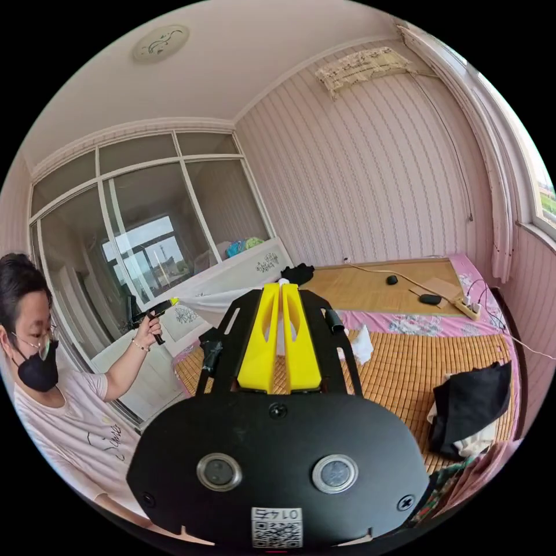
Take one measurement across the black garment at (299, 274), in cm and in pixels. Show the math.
Physical size ≈ 34.7 cm
Edge pixels: (283, 278), (313, 271)
Size in pixels = √((313 − 283)² + (278 − 271)²) = 31 px
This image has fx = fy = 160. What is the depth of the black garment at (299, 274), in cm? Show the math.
Distance from the camera = focal length × physical size ÷ size in pixels = 160 × 34.7 ÷ 31 = 179.1 cm
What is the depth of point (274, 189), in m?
1.850
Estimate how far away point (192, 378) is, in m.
0.924
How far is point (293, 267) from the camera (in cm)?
210.4
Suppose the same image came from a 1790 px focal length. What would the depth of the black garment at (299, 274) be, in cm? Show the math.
Distance from the camera = focal length × physical size ÷ size in pixels = 1790 × 34.7 ÷ 31 = 2003.6 cm
